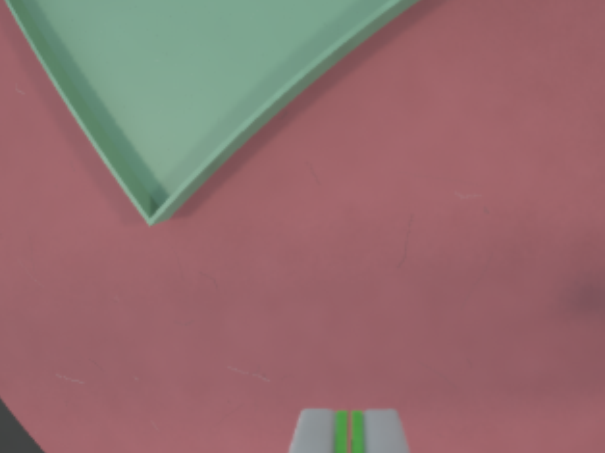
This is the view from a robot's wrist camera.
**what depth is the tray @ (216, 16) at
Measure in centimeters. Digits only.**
16.1

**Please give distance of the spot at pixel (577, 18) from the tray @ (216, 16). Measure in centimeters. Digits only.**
14.0

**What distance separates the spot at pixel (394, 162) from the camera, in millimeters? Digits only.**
157

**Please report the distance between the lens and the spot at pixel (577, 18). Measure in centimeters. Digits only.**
12.5

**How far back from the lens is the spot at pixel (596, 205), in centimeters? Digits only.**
13.7

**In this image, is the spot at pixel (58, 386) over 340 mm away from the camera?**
No

